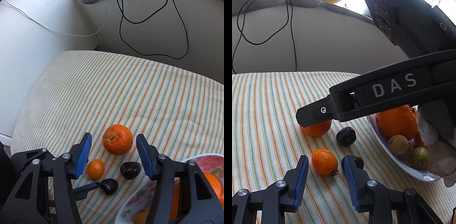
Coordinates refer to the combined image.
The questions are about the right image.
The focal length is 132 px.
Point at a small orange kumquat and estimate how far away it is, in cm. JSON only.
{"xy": [324, 161], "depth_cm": 12.2}
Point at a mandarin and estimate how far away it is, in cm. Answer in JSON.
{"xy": [316, 129], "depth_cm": 14.7}
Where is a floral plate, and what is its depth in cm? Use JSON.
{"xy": [399, 165], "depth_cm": 12.1}
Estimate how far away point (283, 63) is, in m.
0.422
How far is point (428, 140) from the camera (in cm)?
8.3
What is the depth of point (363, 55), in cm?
51.8
